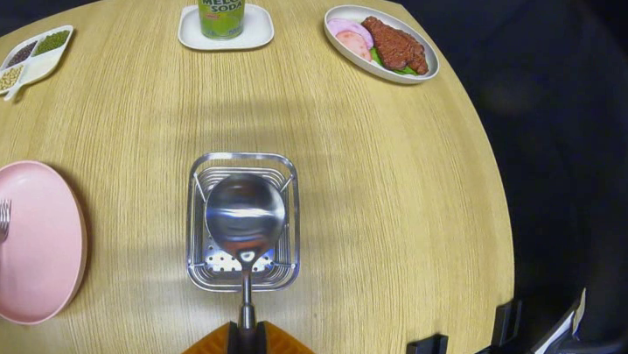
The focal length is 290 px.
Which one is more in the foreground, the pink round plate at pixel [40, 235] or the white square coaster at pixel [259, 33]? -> The pink round plate.
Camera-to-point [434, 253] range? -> 32.6 centimetres.
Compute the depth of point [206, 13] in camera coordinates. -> 29.2 centimetres.
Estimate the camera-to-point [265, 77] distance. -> 34.1 centimetres.
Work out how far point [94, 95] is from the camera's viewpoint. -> 27.8 centimetres.
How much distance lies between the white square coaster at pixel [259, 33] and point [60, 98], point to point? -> 30.0 centimetres.
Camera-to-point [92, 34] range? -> 30.7 centimetres.
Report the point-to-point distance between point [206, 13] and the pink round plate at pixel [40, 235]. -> 36.9 centimetres.
